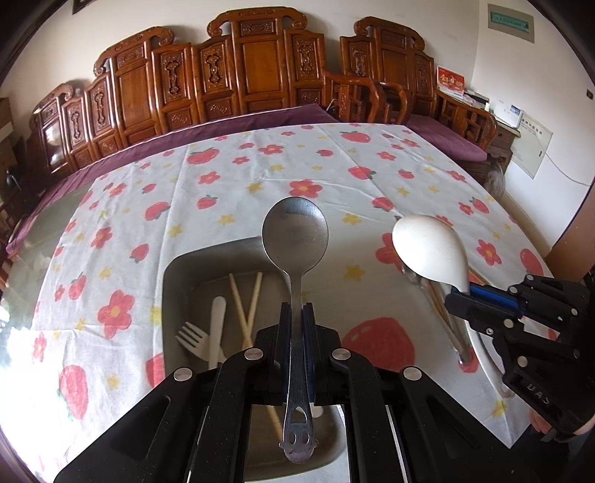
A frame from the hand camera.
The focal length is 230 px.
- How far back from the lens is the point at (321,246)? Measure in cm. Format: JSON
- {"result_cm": 14.6}
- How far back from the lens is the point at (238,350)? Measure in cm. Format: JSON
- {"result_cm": 20.3}
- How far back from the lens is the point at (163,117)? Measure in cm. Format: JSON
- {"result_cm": 90.1}
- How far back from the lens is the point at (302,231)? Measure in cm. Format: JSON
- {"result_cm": 14.7}
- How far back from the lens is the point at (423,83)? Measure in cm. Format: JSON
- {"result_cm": 103.3}
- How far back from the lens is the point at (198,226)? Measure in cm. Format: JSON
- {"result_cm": 31.6}
